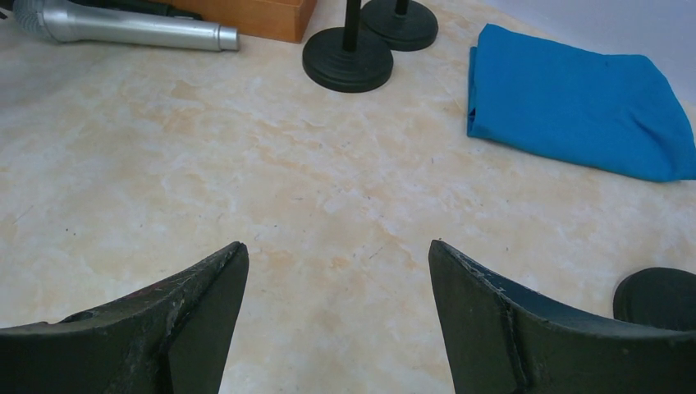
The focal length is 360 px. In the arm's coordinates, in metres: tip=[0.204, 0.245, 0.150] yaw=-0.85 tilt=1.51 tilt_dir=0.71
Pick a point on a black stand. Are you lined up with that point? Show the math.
Black stand: at (346, 57)
Going straight down, the gripper lands at: (324, 339)
Error right in the picture ≈ 0.014 m
Error up in the picture ≈ 0.311 m
Picture right, in the arm's axes = (cos(yaw), sin(yaw)) = (cos(-0.85), sin(-0.85)) = (0.660, -0.751)
Picture up, in the arm's axes = (-sin(yaw), cos(yaw)) = (0.751, 0.660)
Move = error right × picture right + error up × picture up = 0.014 × (0.660, -0.751) + 0.311 × (0.751, 0.660) = (0.243, 0.195) m
New position = tip + move = (0.204, 0.245) + (0.243, 0.195) = (0.447, 0.440) m
Length of the move = √(0.243² + 0.195²) = 0.312 m
Lined up (within 0.02 m)? 0.312 ≥ 0.02, so no
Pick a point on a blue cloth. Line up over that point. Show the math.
Blue cloth: at (574, 104)
Going straight down, the gripper lands at: (324, 339)
Error right in the picture ≈ 0.282 m
Error up in the picture ≈ 0.262 m
Picture right, in the arm's axes = (cos(yaw), sin(yaw)) = (cos(-0.85), sin(-0.85)) = (0.660, -0.751)
Picture up, in the arm's axes = (-sin(yaw), cos(yaw)) = (0.751, 0.660)
Move = error right × picture right + error up × picture up = 0.282 × (0.660, -0.751) + 0.262 × (0.751, 0.660) = (0.383, -0.039) m
New position = tip + move = (0.204, 0.245) + (0.383, -0.039) = (0.587, 0.206) m
Length of the move = √(0.383² + (-0.039)²) = 0.385 m
Lined up before moving (within 0.02 m)? 0.385 ≥ 0.02, so no
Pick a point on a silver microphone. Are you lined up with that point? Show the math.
Silver microphone: at (59, 20)
Going straight down, the gripper lands at: (324, 339)
Error right in the picture ≈ -0.305 m
Error up in the picture ≈ 0.316 m
Picture right, in the arm's axes = (cos(yaw), sin(yaw)) = (cos(-0.85), sin(-0.85)) = (0.660, -0.751)
Picture up, in the arm's axes = (-sin(yaw), cos(yaw)) = (0.751, 0.660)
Move = error right × picture right + error up × picture up = -0.305 × (0.660, -0.751) + 0.316 × (0.751, 0.660) = (0.036, 0.438) m
New position = tip + move = (0.204, 0.245) + (0.036, 0.438) = (0.240, 0.683) m
Length of the move = √(0.036² + 0.438²) = 0.439 m
Lined up (within 0.02 m)? 0.439 ≥ 0.02, so no
